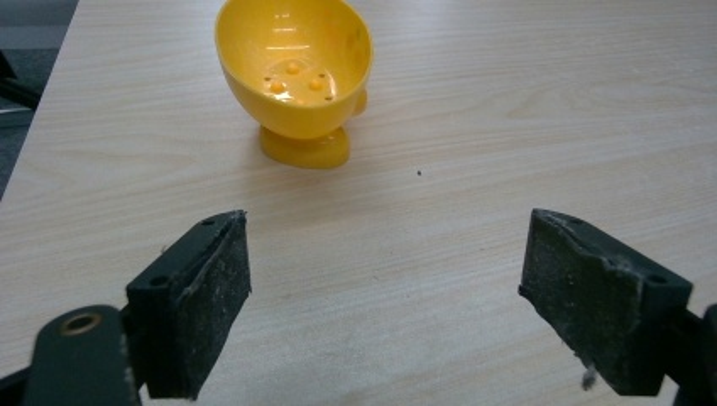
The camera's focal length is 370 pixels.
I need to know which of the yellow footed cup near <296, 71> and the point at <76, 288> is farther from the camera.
That would be the yellow footed cup near <296, 71>.
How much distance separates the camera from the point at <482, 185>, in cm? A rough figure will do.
21 centimetres or so.
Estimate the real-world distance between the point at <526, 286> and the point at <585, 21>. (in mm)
They're about 404 millimetres apart.
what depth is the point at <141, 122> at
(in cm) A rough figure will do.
21 centimetres.
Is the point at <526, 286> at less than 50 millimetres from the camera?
no
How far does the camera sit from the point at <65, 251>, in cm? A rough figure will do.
Close to 16 centimetres.
